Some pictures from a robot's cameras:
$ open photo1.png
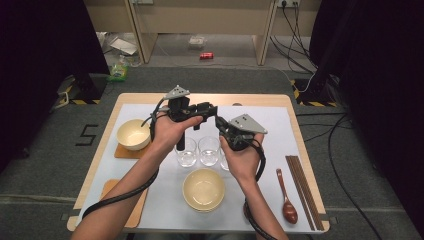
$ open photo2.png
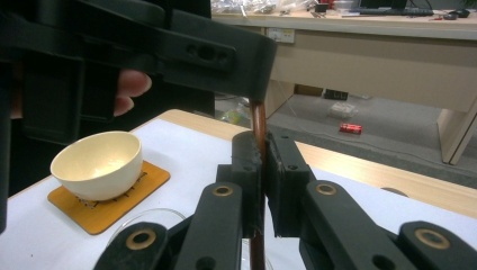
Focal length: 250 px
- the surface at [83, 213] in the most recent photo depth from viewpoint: 0.346m
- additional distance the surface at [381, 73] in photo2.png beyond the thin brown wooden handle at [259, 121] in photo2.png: 1.298m
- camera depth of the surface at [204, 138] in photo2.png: 0.506m
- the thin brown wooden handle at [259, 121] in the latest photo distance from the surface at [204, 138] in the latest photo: 0.425m
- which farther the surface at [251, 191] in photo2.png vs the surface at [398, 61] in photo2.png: the surface at [398, 61] in photo2.png
